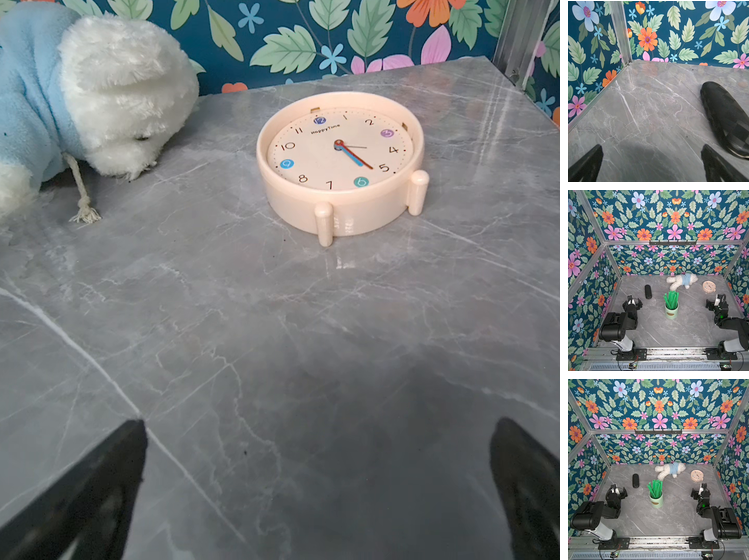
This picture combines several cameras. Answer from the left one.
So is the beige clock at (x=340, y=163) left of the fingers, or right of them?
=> right
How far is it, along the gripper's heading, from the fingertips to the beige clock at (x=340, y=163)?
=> about 18.2 cm
